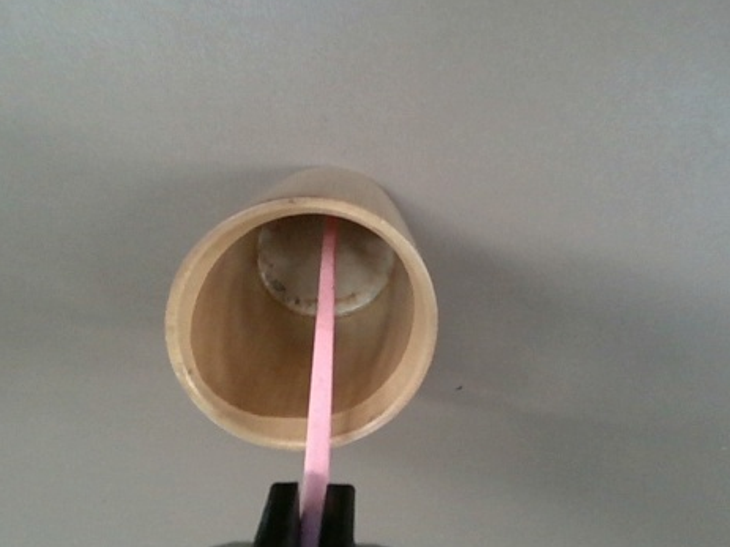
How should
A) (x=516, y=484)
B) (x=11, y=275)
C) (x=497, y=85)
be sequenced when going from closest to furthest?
(x=497, y=85) → (x=11, y=275) → (x=516, y=484)

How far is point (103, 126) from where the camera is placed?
29.0cm

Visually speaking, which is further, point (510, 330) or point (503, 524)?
point (503, 524)

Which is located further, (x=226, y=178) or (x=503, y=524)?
(x=503, y=524)

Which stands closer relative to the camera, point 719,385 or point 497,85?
point 497,85

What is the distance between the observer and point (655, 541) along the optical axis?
0.346 m

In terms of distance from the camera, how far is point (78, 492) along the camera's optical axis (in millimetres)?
338

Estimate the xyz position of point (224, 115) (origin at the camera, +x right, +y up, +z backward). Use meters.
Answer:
(-0.066, 0.074, -0.288)

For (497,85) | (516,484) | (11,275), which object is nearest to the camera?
(497,85)

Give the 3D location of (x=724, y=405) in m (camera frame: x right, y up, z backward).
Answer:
(0.193, -0.071, -0.325)

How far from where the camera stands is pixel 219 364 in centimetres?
20.7

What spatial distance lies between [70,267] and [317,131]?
14.3 cm

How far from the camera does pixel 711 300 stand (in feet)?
1.018

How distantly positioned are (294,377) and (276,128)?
123 mm

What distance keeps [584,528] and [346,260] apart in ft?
0.687

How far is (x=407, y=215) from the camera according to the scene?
0.300 m

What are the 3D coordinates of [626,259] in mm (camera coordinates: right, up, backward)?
(130, 7, -305)

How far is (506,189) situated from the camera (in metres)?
0.297

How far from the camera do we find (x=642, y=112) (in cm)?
28.8

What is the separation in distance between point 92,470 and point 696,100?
1.197 ft

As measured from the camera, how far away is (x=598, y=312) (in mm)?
312

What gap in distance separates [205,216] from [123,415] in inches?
4.76

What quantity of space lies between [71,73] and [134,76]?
1.16 inches
